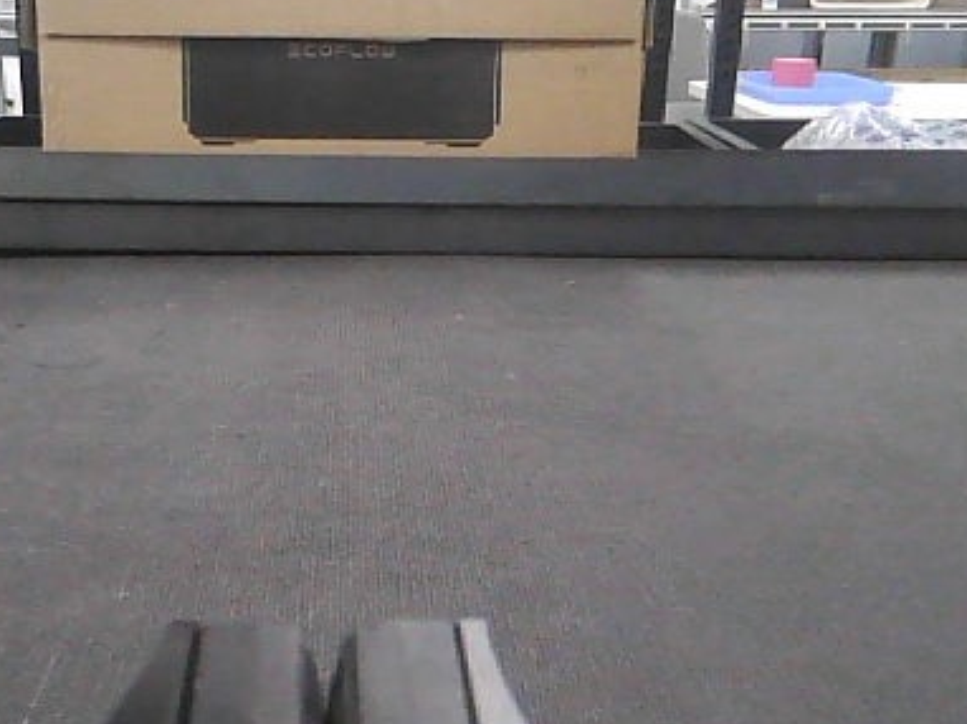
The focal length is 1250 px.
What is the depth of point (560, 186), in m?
0.970
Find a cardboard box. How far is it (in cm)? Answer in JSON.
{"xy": [337, 1], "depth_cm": 96.0}
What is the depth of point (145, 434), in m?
0.614
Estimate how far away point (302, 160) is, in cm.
96.4
